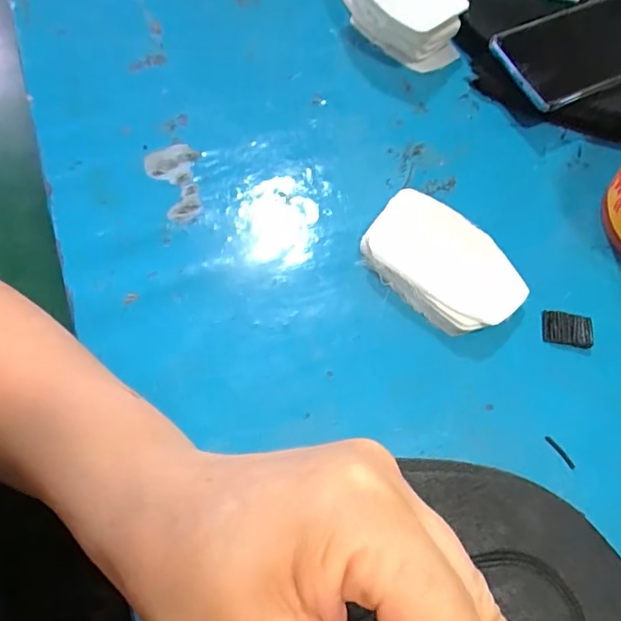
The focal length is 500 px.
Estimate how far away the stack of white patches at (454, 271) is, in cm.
30.3
